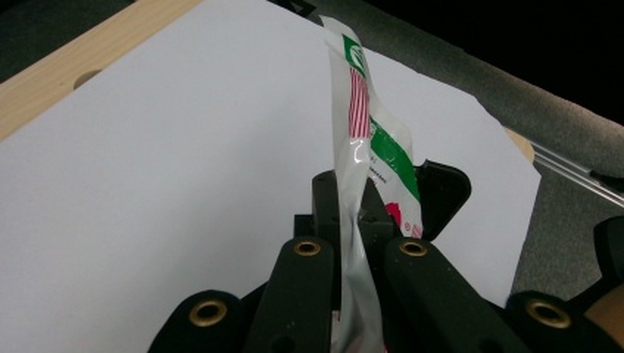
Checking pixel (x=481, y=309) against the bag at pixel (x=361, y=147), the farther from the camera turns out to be the bag at pixel (x=361, y=147).
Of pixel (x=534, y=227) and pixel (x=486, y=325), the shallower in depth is pixel (x=486, y=325).
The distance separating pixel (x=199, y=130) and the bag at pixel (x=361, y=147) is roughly thirty centimetres.
